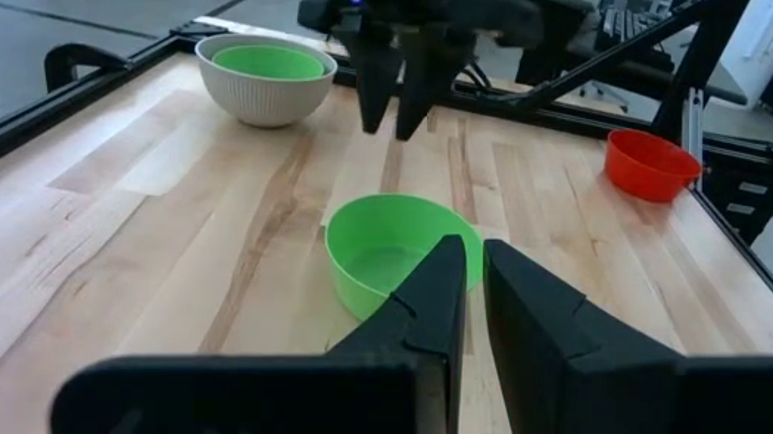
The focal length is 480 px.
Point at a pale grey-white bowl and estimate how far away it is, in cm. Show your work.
Pixel: (268, 102)
Edge pixels: (200, 72), (327, 90)
Size in the image = √((327 − 200)² + (90 − 72)²) = 128 px
Physical size ≈ 12.8 cm
Distance = focal length × physical size ÷ size in the image = 480 × 12.8 ÷ 128 = 48.0 cm
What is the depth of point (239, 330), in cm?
30.8
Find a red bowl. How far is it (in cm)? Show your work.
Pixel: (657, 181)
Edge pixels: (607, 150), (688, 183)
Size in the image = √((688 − 607)² + (183 − 150)²) = 87 px
Physical size ≈ 10.1 cm
Distance = focal length × physical size ÷ size in the image = 480 × 10.1 ÷ 87 = 55.7 cm
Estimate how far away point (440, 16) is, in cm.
29.3
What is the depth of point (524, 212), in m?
0.50
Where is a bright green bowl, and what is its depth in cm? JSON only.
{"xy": [386, 228], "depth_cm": 40.2}
